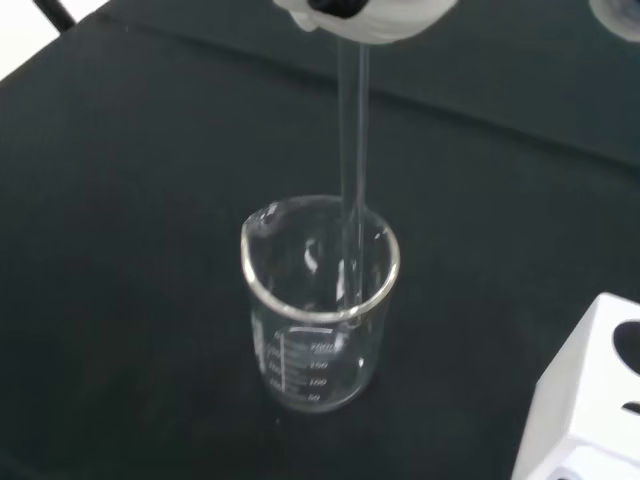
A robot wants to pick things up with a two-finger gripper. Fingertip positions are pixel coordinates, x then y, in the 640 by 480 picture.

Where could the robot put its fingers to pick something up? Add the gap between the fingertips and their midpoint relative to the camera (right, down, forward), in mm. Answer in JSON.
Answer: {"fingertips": [[221, 285], [414, 298]], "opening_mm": 90, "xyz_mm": [-2, 24, 285]}

